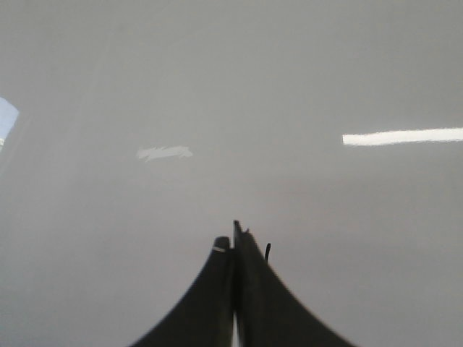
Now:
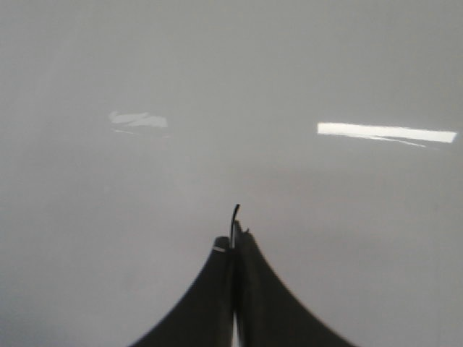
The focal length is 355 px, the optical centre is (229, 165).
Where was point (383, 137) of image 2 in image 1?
[406, 142]
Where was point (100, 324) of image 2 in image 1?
out of view
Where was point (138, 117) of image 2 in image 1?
[165, 148]
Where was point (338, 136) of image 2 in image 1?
[361, 145]
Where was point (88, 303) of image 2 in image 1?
out of view
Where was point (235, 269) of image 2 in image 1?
on the gripper
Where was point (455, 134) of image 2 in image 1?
out of view
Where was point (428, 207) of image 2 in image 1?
out of view
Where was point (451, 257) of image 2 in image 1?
out of view
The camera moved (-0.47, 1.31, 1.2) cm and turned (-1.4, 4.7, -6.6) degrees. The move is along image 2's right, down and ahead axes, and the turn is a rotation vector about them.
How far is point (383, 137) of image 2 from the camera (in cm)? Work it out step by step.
Same point in image 1: (406, 142)
Lens distortion: small
With the camera's turn undone = (406, 142) rotated by (1.4, -4.7, 6.6) degrees = (373, 152)
Shift in y = 152 - 137 = 15 px
Pixels from centre = 152 - 165 = -13 px
Depth = (focal length × move down - pixels from centre × move ahead) / shift = (355 × 1.31 - (-13) × 1.2) / 15 = (465.05 - (-15.6)) / 15 = 480.65 / 15 = 32.0 cm
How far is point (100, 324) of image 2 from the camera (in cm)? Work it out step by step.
Same point in image 1: out of view, so can't triangulate
Estimated depth ≈ 42.4 cm
